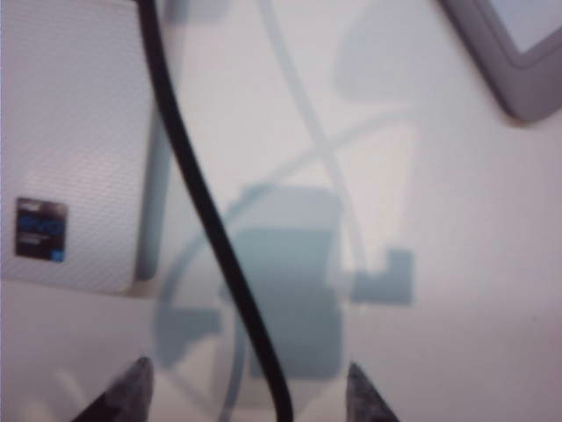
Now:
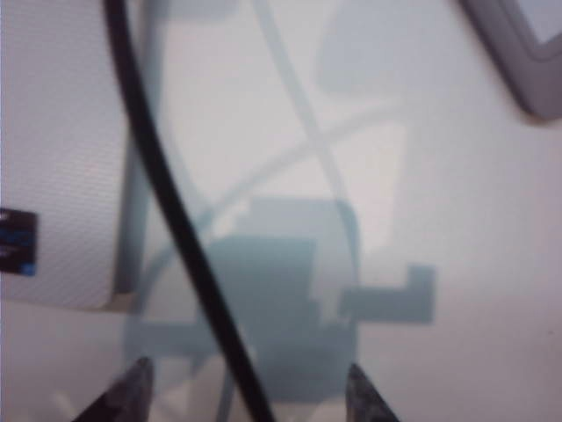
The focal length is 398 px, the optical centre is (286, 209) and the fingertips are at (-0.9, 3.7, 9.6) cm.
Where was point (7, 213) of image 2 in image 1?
[38, 204]
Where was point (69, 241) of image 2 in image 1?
[96, 230]
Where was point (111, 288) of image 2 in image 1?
[133, 274]
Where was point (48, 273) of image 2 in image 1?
[75, 260]
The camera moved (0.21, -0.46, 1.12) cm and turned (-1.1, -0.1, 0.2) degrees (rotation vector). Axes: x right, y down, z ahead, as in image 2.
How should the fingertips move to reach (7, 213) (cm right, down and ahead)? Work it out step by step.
Match in image 1: (38, 204)
Lens distortion: small
Without the rotation = (38, 204) rotated by (1.1, 0.1, -0.2) degrees = (39, 197)
Shift in x = 39 - 7 = 32 px
Pixels from centre = 39 - 286 = -247 px
Depth = (focal length * move right - pixels from centre * move ahead) / shift = (398 * 0.21 - (-247) * 1.12) / 32 = (83.58 - (-276.64)) / 32 = 360.22 / 32 = 11.3 cm
Right of the camera = (x - centre x) * depth / focal length = (7 - 286) * 11.3 / 398 = -7.9 cm
Down from the camera = (y - centre y) * depth / focal length = (213 - 209) * 11.3 / 398 = 0.1 cm
Offset = (right, down, depth) - fingertips = (-7.9, 0.1, 11.3) - (-0.9, 3.7, 9.6) = (-7.0, -3.6, 1.7) cm
Would the fingertips close on that exact spot? no
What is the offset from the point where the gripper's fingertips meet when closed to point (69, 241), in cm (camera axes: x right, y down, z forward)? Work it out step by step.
Match in image 1: (96, 230)
Lens distortion: small
Without the rotation = (96, 230) rotated by (1.1, 0.1, -0.2) degrees = (97, 223)
Shift in x = 97 - 69 = 28 px
Pixels from centre = 97 - 286 = -189 px
Depth = (focal length * move right - pixels from centre * move ahead) / shift = (398 * 0.21 - (-189) * 1.12) / 28 = (83.58 - (-211.68)) / 28 = 295.26 / 28 = 10.5 cm
Right of the camera = (x - centre x) * depth / focal length = (69 - 286) * 10.5 / 398 = -5.7 cm
Down from the camera = (y - centre y) * depth / focal length = (241 - 209) * 10.5 / 398 = 0.8 cm
Offset = (right, down, depth) - fingertips = (-5.7, 0.8, 10.5) - (-0.9, 3.7, 9.6) = (-4.8, -2.9, 0.9) cm
Would the fingertips close on that exact spot? no
